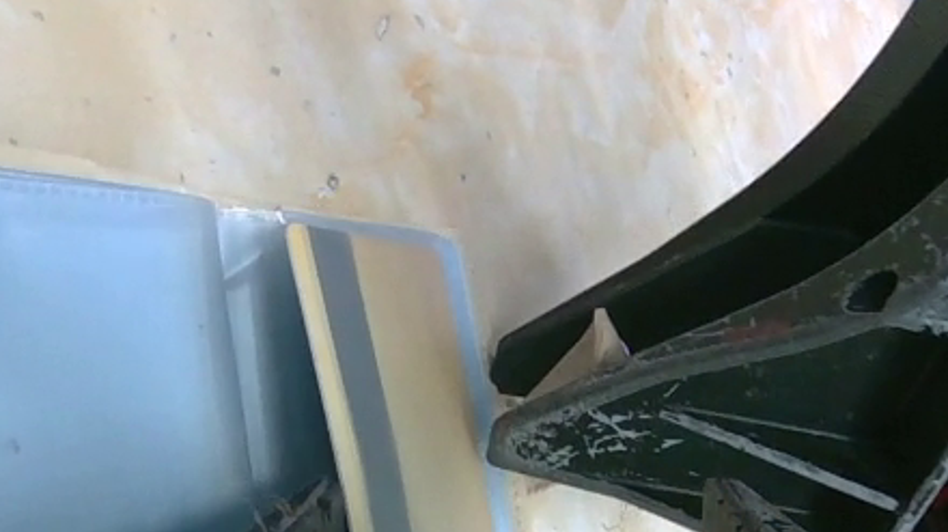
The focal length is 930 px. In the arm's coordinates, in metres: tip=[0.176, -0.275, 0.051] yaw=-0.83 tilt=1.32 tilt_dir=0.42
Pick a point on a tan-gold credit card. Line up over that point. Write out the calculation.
Tan-gold credit card: at (410, 474)
Where the gripper would land: (409, 513)
Offset right in the image ≈ 0.000 m
Offset up in the image ≈ 0.008 m
Image right, in the arm's axes = (cos(yaw), sin(yaw)) = (cos(-0.83), sin(-0.83)) = (0.675, -0.738)
Image up, in the arm's axes = (-sin(yaw), cos(yaw)) = (0.738, 0.675)
Move = offset right · image right + offset up · image up = 0.000 · (0.675, -0.738) + 0.008 · (0.738, 0.675) = (0.006, 0.005) m
New position = tip + move = (0.176, -0.275) + (0.006, 0.005) = (0.182, -0.270) m
Length of the move = √(0.006² + 0.005²) = 0.008 m
Lined up already (within 0.02 m)? 0.008 < 0.02, so yes
